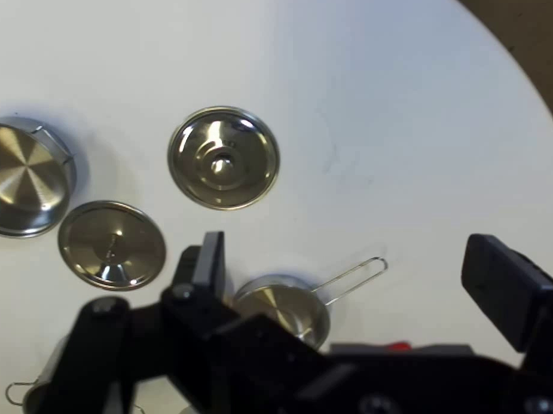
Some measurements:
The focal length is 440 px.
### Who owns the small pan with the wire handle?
Can't tell from the photo.

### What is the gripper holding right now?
Nothing, it looks empty.

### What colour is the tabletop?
The tabletop is white.

### What's the actual width across the lone lid at <223, 159>? Measure in meters.
about 0.091m

